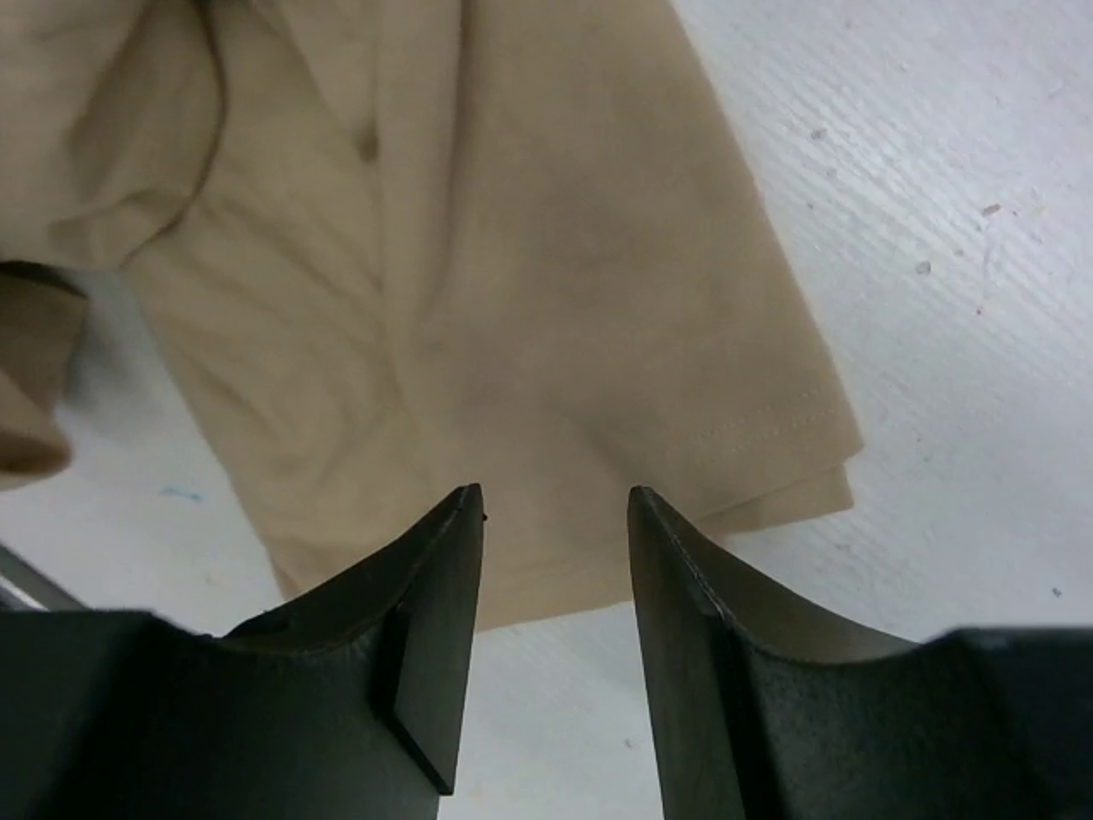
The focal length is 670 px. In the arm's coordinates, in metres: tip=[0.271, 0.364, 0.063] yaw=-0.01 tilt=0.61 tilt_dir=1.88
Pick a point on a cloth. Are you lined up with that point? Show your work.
Cloth: pixel (438, 246)
Spot straight below the gripper: (585, 444)
Gap right in the picture: about -0.038 m
Gap up in the picture: about 0.054 m
Picture right, in the arm's axes = (cos(yaw), sin(yaw)) = (cos(-0.01), sin(-0.01)) = (1.000, -0.010)
Picture up, in the arm's axes = (-sin(yaw), cos(yaw)) = (0.010, 1.000)
Move = gap right * picture right + gap up * picture up = -0.038 * (1.000, -0.010) + 0.054 * (0.010, 1.000) = (-0.037, 0.054) m
Goal = tip + move = (0.271, 0.364) + (-0.037, 0.054) = (0.234, 0.418) m
Distance to move = sqrt((-0.037)^2 + 0.054^2) = 0.065 m
Lined up (within 0.02 m)? 0.065 >= 0.02, so no
